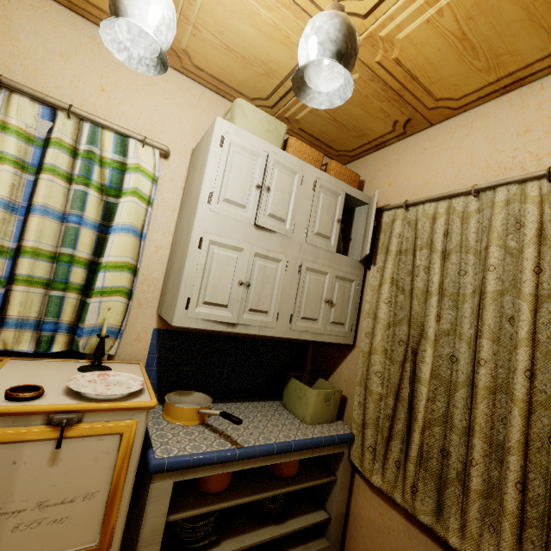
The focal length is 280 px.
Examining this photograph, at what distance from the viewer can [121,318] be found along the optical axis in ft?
5.23

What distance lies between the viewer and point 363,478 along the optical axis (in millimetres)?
1782

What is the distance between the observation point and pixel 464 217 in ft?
4.90

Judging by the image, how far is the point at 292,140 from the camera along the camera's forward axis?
185 cm

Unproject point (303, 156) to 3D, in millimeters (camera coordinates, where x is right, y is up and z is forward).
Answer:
(192, 819, 1893)

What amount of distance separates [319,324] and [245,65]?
1670mm

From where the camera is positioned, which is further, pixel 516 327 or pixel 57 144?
pixel 57 144

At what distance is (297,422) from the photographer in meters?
1.81

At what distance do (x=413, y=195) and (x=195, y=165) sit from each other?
1.45 metres

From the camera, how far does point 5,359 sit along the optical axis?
1330mm

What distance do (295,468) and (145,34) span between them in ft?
7.48

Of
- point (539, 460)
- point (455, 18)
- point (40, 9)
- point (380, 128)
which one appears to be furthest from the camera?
point (380, 128)

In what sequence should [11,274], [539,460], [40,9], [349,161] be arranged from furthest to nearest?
1. [349,161]
2. [40,9]
3. [11,274]
4. [539,460]

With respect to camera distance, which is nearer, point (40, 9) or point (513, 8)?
point (513, 8)

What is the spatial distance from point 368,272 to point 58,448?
76.7 inches

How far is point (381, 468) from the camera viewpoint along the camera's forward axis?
1582 mm

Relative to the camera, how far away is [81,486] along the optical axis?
1.04 metres

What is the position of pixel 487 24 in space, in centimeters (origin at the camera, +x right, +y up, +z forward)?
(93, 110, 121)

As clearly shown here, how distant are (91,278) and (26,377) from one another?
1.77 feet

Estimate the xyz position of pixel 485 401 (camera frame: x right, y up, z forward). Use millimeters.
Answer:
(954, -571, 1248)

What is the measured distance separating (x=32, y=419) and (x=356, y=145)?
2.53 m

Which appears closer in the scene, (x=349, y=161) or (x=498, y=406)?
(x=498, y=406)

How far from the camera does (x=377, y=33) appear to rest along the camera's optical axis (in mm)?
1333
